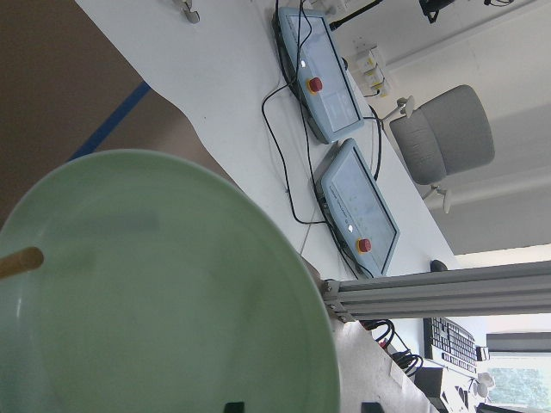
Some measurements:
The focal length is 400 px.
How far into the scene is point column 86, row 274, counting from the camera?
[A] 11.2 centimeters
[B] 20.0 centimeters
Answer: B
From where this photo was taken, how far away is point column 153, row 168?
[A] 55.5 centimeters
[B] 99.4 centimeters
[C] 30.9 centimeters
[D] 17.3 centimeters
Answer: D
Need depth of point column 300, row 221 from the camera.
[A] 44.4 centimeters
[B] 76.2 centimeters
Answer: B
